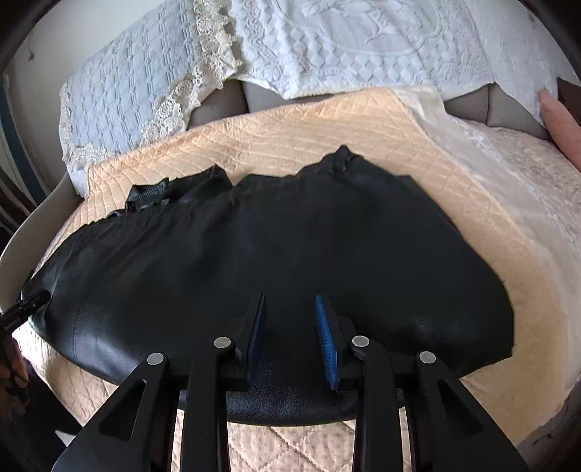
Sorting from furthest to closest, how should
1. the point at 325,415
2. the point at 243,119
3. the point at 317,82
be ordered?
the point at 243,119, the point at 317,82, the point at 325,415

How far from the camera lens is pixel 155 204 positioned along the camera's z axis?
0.279m

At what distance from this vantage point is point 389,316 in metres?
0.107

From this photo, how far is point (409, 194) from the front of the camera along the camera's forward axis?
0.518 feet

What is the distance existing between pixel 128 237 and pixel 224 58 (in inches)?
17.94

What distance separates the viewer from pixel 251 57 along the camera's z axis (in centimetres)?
37.9

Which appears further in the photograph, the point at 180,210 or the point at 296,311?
the point at 180,210

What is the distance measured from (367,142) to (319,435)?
36.2cm

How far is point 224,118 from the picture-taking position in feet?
1.545

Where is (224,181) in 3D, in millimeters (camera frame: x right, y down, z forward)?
(-92, -91, 307)

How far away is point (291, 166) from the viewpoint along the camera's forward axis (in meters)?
0.310

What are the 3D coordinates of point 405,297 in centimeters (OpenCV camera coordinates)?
(6.5, 3.0, 11.0)

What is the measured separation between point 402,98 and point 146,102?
0.597m

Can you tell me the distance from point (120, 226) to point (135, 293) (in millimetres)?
159

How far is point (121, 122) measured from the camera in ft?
1.395

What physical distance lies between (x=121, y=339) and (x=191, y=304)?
6.5 centimetres

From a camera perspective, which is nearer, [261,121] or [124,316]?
[124,316]

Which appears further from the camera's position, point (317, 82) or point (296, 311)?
point (317, 82)

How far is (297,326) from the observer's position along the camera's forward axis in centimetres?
12.2

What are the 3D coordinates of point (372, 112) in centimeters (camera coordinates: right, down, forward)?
(16.7, -26.1, 36.6)

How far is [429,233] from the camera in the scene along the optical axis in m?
0.127

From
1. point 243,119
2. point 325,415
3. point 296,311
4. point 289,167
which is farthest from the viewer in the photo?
point 243,119

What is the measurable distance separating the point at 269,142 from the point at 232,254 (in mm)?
292
